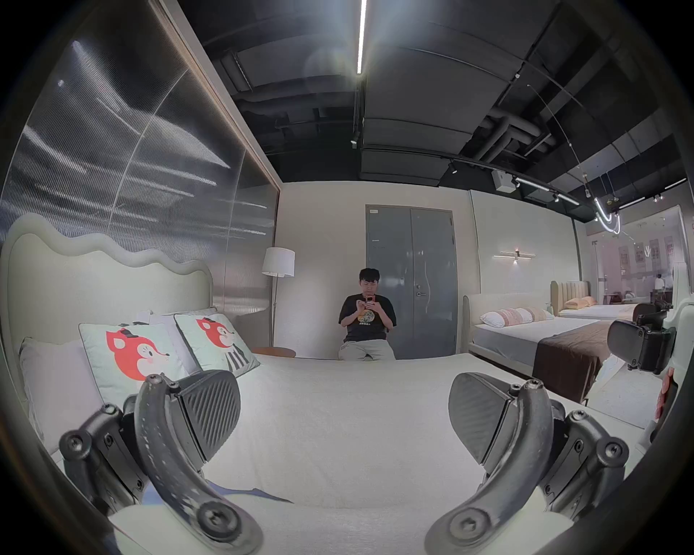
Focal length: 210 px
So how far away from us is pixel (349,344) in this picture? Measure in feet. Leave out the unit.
5.3

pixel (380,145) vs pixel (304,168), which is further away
pixel (304,168)

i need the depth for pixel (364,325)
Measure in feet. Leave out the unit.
5.9

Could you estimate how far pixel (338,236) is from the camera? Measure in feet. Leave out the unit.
9.9

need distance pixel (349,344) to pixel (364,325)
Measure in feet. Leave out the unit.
0.8

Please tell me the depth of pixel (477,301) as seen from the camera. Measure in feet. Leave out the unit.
8.9

